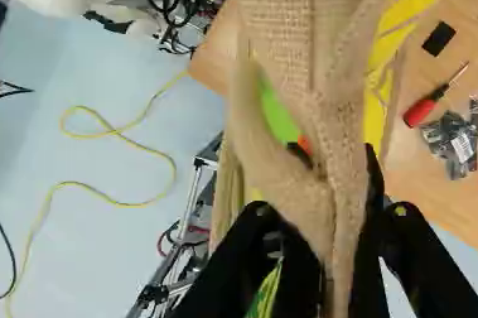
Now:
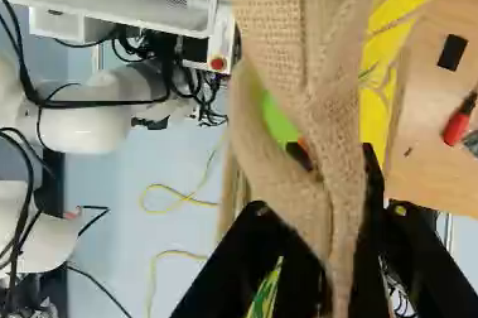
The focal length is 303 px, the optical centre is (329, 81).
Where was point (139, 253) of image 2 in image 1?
[41, 175]
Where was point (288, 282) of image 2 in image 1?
on the gripper
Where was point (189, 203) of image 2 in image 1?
[115, 138]
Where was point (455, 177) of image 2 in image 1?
[403, 160]
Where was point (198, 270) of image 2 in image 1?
[101, 212]
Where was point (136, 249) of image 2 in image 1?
[39, 170]
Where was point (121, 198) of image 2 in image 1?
[41, 110]
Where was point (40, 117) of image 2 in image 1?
out of view
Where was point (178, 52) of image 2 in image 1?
out of view
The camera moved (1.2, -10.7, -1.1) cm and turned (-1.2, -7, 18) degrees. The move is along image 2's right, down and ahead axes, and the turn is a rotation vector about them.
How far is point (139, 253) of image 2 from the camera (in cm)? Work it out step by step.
In image 1: (41, 175)
Lens distortion: too large to triangulate
Depth by eye ~ 146.4 cm
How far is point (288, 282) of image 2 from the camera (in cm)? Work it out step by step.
In image 1: it moves with the camera, so can't triangulate
Depth by eye ~ 9.8 cm
